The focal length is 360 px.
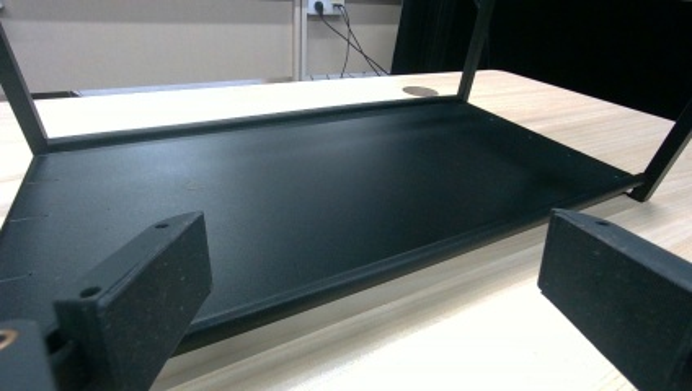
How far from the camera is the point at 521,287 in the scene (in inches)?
6.84

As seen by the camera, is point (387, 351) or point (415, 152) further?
point (415, 152)

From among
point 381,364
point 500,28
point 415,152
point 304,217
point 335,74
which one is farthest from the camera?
point 335,74

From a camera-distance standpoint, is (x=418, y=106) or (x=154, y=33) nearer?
(x=418, y=106)

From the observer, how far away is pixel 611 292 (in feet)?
0.238

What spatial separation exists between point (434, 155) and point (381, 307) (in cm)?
15.9

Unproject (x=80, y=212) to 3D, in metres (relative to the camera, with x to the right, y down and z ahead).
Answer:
(-0.143, 0.009, 0.191)

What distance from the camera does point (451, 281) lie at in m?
0.175

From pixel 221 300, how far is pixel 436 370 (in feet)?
0.290

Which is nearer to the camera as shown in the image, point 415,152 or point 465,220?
point 465,220

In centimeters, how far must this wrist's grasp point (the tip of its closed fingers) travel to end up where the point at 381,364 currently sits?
6.0

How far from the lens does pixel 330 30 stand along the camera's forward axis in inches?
66.43

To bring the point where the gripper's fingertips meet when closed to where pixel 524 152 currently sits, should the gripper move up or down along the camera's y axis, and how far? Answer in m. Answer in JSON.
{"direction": "up", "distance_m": 0.045}

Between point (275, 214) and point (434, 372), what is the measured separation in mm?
115

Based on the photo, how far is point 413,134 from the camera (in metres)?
0.319

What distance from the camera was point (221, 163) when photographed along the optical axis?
0.814 ft

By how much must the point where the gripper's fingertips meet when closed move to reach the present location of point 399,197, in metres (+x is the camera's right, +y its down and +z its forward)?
(0.024, -0.006, 0.111)

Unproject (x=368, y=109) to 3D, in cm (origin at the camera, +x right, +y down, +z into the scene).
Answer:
(2.3, -8.8, 36.2)

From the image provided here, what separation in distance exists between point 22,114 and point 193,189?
12.9cm

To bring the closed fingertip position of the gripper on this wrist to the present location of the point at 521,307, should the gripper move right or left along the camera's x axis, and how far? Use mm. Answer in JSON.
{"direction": "right", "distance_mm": 72}

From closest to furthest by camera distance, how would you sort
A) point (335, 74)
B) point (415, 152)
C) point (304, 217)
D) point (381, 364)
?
point (381, 364) < point (304, 217) < point (415, 152) < point (335, 74)

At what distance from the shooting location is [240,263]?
16.6 cm

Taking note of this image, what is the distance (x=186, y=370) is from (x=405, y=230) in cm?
12.3

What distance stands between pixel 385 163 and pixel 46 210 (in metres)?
0.209

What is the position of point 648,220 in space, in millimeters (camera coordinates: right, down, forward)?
(207, 17, 240)

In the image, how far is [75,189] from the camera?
0.209 m

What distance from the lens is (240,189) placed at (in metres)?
0.221
